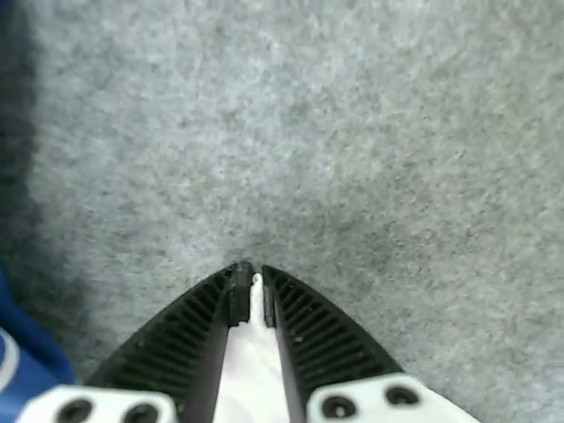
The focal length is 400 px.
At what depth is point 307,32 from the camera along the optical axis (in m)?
0.10

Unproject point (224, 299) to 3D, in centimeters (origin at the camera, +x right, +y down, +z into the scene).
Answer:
(-1.3, 2.4, 10.8)

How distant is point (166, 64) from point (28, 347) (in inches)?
3.21

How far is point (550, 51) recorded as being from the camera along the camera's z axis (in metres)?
0.10

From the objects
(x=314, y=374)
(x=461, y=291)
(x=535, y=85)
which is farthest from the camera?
(x=461, y=291)

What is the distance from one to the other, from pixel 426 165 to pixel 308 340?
57 mm

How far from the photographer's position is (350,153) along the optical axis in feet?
0.35

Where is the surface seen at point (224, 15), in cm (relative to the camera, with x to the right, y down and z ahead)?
(-1.1, -4.5, 9.4)

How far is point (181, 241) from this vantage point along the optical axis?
11.4 cm

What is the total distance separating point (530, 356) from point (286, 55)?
128 millimetres

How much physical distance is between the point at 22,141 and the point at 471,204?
0.399 feet

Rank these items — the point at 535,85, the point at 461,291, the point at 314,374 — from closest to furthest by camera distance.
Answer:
1. the point at 314,374
2. the point at 535,85
3. the point at 461,291

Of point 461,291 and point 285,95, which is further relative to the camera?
point 461,291

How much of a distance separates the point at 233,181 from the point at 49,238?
53 mm

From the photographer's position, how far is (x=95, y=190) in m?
0.11

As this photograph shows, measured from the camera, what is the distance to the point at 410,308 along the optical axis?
0.13 meters

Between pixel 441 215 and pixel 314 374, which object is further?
pixel 441 215

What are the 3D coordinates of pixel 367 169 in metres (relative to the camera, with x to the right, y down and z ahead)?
(0.026, -0.010, 0.109)

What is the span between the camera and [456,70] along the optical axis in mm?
101

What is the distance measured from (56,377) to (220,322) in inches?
1.78

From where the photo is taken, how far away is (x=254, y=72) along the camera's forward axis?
0.10 meters

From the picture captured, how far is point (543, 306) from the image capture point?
129 millimetres

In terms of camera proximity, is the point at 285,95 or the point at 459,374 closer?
the point at 285,95
